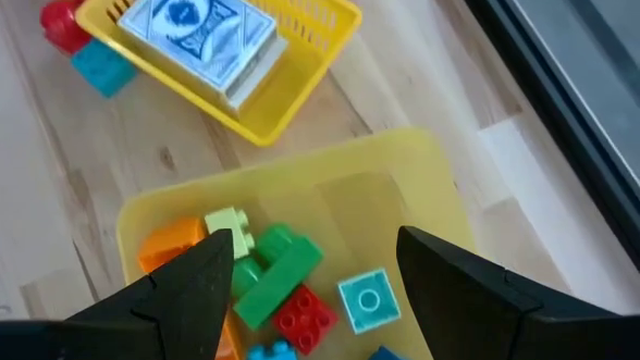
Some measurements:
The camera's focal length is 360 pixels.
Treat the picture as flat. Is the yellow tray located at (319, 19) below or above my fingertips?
In the picture, the yellow tray located at (319, 19) is above the fingertips.

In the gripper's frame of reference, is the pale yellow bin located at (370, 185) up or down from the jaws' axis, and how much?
The gripper's vertical error to the pale yellow bin located at (370, 185), expressed in its own frame, is 35 mm down.

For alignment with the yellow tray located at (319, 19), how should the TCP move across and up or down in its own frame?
To line the gripper up with the yellow tray located at (319, 19) in its own frame, it should move 10 mm right and 80 mm up.

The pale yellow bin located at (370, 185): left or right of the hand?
I'd say right.

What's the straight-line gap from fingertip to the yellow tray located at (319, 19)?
The fingertips are 198 mm from the yellow tray located at (319, 19).

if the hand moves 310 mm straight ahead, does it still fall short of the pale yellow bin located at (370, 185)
no

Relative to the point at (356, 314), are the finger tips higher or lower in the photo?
In the photo, the finger tips appear higher than the point at (356, 314).

